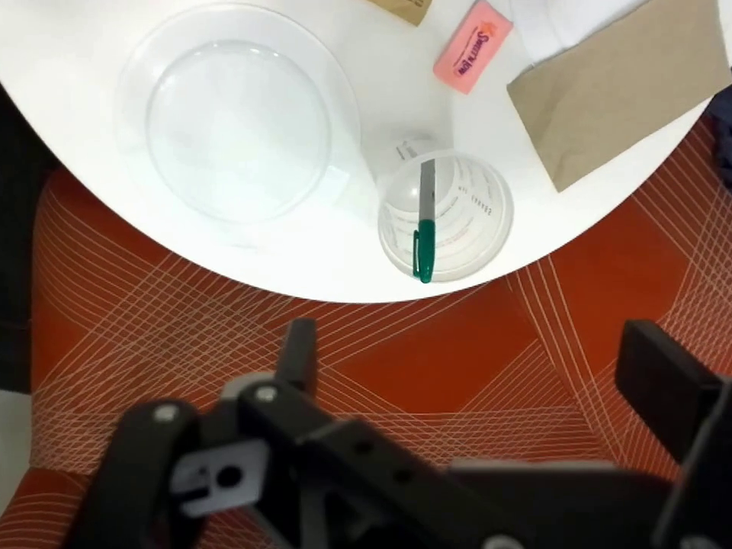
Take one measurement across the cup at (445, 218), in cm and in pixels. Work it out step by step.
Real size ≈ 12.3 cm
Edges: (431, 137), (456, 280)
Size in the image = √((456 − 431)² + (280 − 137)²) = 145 px
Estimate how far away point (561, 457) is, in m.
1.023
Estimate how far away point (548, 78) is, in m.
0.459
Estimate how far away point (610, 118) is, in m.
0.481
